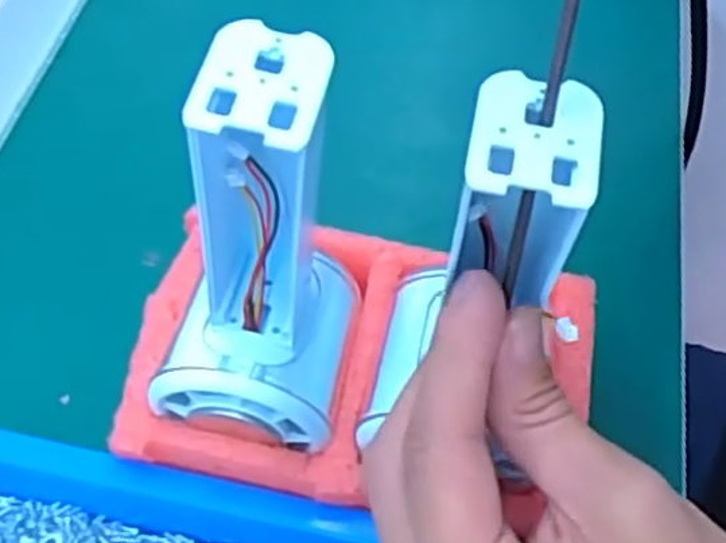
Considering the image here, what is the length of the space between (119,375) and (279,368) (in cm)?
16.1

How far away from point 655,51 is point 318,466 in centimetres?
22.1

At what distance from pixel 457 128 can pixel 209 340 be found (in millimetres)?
180

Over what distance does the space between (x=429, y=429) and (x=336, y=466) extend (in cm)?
8.7

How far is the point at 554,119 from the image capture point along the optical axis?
176 millimetres

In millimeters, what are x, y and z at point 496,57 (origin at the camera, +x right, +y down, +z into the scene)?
(64, -103, 415)

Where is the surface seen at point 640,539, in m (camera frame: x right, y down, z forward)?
(0.058, 0.056, 0.180)

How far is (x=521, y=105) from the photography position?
0.178m

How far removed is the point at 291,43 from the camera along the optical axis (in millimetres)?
184

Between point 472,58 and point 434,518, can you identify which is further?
point 472,58

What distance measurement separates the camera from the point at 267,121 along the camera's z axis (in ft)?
0.571

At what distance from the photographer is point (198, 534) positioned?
0.282 m

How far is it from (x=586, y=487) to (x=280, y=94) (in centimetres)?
10.5

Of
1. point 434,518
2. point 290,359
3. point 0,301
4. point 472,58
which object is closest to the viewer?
point 434,518

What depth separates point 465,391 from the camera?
0.599ft

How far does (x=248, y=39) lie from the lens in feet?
0.601

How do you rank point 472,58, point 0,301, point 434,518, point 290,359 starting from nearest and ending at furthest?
1. point 434,518
2. point 290,359
3. point 0,301
4. point 472,58

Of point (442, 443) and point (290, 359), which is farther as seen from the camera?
point (290, 359)

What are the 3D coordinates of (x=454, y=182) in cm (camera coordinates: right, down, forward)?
(3.9, -3.8, 37.0)

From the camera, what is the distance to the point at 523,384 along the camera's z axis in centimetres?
19.6

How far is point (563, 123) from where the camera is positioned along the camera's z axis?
17.6 centimetres

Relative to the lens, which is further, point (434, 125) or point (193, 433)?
point (434, 125)

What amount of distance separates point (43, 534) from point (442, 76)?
10.20 inches
